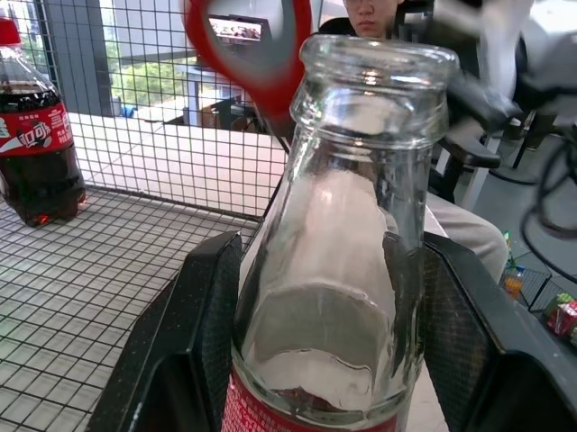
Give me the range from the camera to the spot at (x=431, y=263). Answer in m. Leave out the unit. 0.08
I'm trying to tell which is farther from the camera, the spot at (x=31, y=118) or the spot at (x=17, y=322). spot at (x=31, y=118)
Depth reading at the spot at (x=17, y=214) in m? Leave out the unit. 0.33
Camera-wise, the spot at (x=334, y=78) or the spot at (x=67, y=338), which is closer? spot at (x=334, y=78)
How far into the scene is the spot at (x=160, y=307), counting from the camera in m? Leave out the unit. 0.07
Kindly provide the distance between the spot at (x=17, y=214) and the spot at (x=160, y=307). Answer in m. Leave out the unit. 0.35
